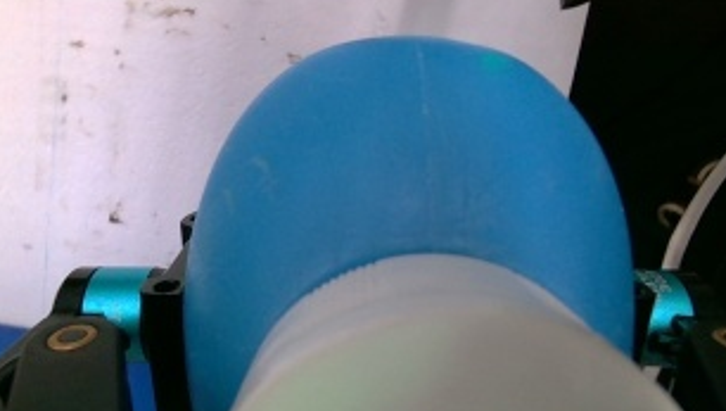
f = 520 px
For point column 29, row 314 and point column 326, row 310, which is farther from the camera?
Point column 29, row 314.
For point column 24, row 55 and point column 682, row 205, which is farther from the camera?
Point column 682, row 205.
For point column 304, row 388 and point column 307, row 105, which is farther from the camera?
Point column 307, row 105.
Guess how far point column 340, row 105 is from the lens. Report lengths in centimeters. A rough figure will do. Write numbers in words.
Nine centimetres.
How far is point column 682, row 205 from point column 340, row 105 (centimeters)? A rough figure will do. Write numbers in words.
Forty-one centimetres.
